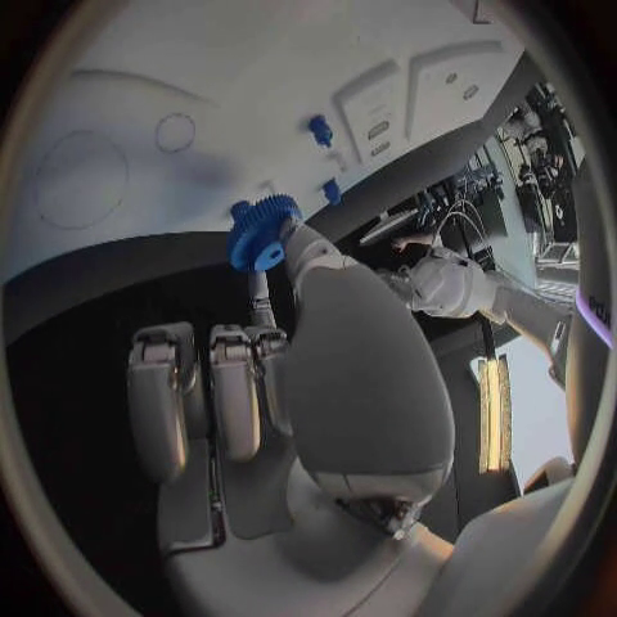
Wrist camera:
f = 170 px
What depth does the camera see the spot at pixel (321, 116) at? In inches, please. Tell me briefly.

From the lens, the spot at pixel (321, 116) is about 4.1 in away.

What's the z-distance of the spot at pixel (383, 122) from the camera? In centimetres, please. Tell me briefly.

The camera sees the spot at pixel (383, 122) at a depth of 11.9 cm.

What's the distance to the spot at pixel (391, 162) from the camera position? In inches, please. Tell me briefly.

The spot at pixel (391, 162) appears at a camera distance of 8.4 in.

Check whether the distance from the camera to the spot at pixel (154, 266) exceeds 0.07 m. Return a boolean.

True

